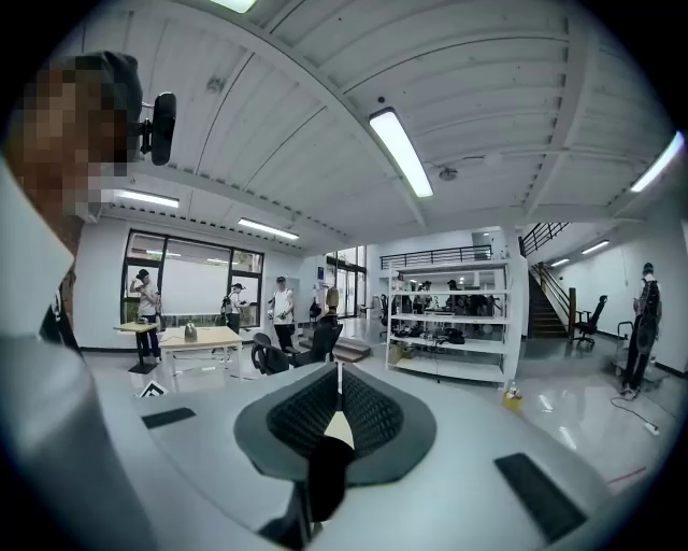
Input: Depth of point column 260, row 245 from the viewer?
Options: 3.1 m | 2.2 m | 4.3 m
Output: 4.3 m
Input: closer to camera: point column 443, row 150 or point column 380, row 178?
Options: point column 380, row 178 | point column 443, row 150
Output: point column 443, row 150
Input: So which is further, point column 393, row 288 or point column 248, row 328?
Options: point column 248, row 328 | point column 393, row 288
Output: point column 248, row 328
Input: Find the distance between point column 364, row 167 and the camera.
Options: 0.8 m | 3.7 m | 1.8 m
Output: 1.8 m
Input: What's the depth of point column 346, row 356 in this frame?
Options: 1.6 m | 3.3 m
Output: 3.3 m
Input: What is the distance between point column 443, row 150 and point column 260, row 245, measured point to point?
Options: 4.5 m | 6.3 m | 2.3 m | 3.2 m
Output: 4.5 m
